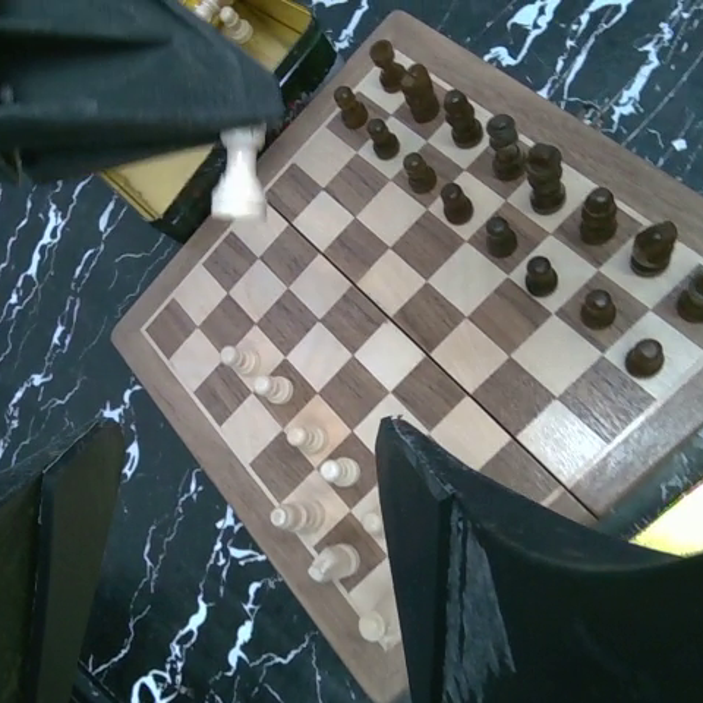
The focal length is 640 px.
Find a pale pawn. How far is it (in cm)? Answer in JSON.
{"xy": [334, 564], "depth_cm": 31.0}
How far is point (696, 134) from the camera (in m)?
0.328
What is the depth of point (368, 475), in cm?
34.2
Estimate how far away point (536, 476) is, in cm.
30.5
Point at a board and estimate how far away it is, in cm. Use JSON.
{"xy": [356, 289], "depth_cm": 36.7}
